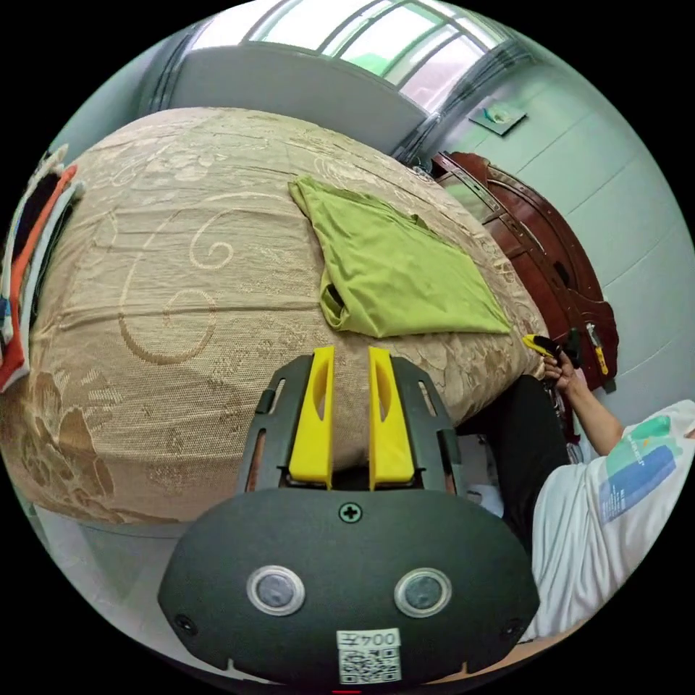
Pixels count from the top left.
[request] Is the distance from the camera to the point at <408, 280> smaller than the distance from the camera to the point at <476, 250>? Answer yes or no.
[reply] yes
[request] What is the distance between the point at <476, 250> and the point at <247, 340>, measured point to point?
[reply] approx. 1426 millimetres
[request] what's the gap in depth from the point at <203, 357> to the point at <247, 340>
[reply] approx. 33 millimetres
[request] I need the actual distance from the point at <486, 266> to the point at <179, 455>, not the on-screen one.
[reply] approx. 1470 millimetres
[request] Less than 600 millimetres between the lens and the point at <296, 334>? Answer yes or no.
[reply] yes
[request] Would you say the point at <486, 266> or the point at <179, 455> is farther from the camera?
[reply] the point at <486, 266>
